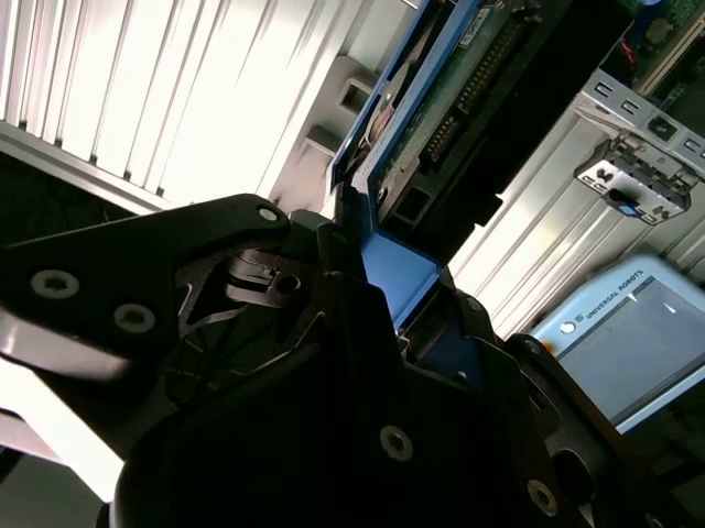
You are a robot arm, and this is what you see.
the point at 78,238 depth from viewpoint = 0.076 m
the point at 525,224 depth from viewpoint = 0.508 m
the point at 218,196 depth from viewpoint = 0.507 m
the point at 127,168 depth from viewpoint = 0.496 m
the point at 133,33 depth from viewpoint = 0.426 m
